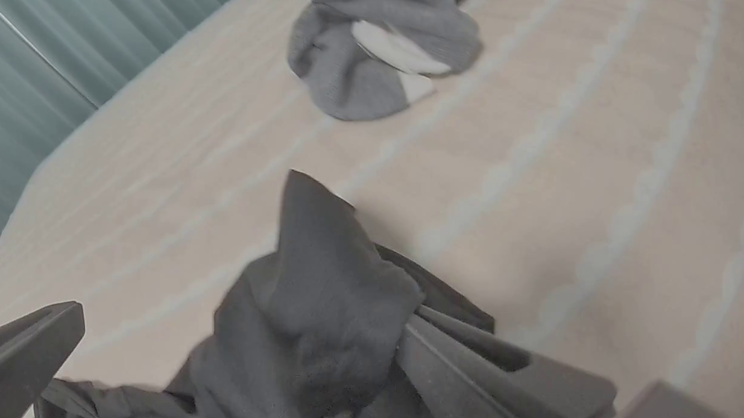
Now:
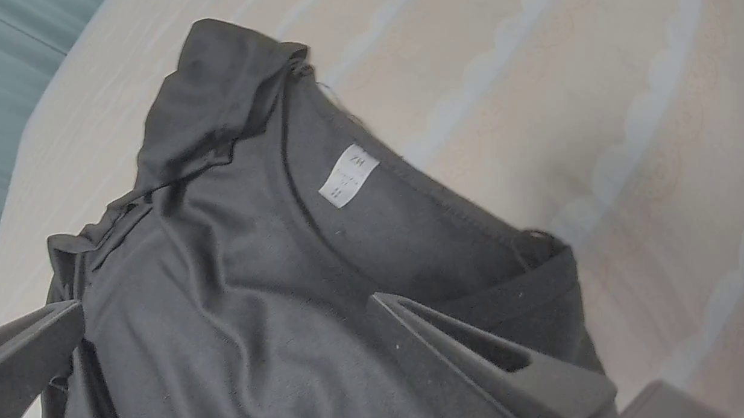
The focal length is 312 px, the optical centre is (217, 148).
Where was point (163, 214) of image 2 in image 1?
out of view
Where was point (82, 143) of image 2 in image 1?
[100, 245]
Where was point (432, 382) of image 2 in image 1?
on the gripper
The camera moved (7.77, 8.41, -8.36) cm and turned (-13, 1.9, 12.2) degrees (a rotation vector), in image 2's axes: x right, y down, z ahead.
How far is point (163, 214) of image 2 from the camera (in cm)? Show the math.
Match in image 1: out of view, so can't triangulate
Depth by eye ≈ 24.2 cm
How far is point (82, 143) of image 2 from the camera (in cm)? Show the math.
Match in image 1: (100, 245)
Lens distortion: too large to triangulate
Depth by eye ≈ 51.7 cm
